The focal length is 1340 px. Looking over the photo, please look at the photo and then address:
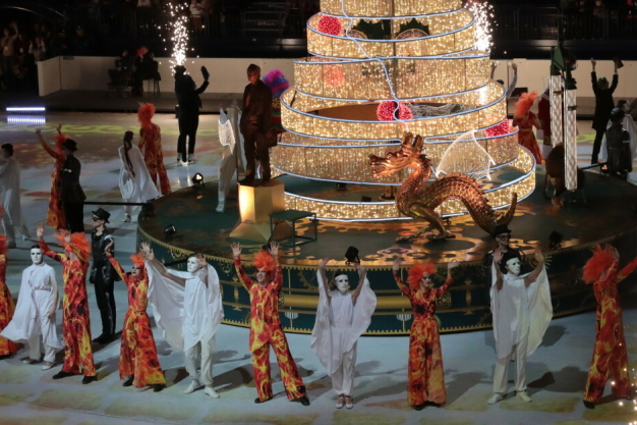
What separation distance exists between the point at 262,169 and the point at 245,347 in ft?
9.74

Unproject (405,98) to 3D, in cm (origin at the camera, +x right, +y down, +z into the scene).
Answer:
(110, -144, 1688)

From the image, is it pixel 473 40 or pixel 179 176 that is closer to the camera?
pixel 473 40

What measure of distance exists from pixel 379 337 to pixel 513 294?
2461 mm

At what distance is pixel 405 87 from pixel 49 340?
5685mm

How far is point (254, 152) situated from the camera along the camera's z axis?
1686 centimetres

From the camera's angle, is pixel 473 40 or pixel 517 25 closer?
pixel 473 40

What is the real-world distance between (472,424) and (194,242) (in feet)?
17.0

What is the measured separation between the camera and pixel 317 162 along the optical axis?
55.7 feet

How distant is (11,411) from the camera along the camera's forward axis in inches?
506

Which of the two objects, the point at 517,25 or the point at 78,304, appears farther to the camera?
the point at 517,25

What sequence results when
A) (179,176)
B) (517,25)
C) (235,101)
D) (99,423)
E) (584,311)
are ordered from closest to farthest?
(99,423) → (584,311) → (235,101) → (179,176) → (517,25)

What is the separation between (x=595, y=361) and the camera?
1224cm

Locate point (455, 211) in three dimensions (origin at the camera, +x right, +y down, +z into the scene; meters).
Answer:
(1.67, -0.01, 16.33)

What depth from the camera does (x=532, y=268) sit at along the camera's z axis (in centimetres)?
1270

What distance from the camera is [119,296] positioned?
16.5m

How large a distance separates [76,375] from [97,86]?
2020 centimetres

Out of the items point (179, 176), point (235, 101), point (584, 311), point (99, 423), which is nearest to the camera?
point (99, 423)

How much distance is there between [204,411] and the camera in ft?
41.4

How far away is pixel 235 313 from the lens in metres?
15.1

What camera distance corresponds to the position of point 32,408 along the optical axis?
12.9 m

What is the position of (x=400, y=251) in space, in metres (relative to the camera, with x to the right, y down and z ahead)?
(0.92, 0.43, 15.02)

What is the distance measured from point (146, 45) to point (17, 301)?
1937 cm
